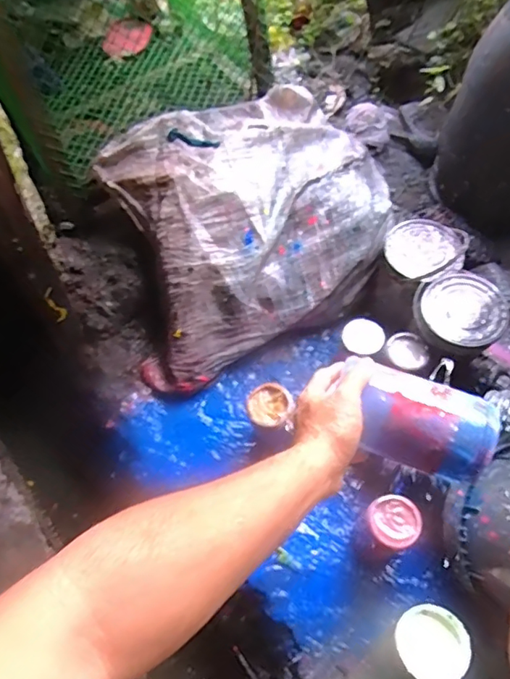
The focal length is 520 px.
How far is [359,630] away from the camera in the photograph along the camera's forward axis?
1.004 m

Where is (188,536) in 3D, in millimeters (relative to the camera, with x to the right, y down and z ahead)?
(-47, 141, 373)

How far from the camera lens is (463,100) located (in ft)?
4.310

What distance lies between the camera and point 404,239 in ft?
3.988

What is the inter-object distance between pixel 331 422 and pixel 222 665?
107.2 cm

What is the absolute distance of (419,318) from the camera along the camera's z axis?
3.644ft

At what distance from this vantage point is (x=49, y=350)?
154.0cm

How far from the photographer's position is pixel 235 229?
1187 millimetres

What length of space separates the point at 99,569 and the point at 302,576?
0.829 metres

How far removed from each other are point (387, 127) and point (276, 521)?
4.922 feet

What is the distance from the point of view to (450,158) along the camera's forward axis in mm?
1384

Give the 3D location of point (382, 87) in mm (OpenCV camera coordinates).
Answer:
(413, -817, 1698)

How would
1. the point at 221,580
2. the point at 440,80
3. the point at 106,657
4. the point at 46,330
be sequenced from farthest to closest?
the point at 46,330 > the point at 440,80 > the point at 221,580 > the point at 106,657

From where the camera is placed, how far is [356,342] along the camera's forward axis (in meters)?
1.159

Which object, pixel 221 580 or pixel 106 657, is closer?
pixel 106 657

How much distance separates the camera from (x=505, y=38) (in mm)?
1134

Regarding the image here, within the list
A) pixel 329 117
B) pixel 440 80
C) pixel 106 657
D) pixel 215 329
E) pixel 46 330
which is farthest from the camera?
pixel 329 117

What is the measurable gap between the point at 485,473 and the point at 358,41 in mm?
1622

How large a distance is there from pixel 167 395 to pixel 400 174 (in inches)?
38.98

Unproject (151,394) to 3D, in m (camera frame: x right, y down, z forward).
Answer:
(-0.247, 0.131, 1.250)

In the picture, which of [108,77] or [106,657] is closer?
[106,657]

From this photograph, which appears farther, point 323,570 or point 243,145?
point 243,145

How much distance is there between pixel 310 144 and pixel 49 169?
2.327ft
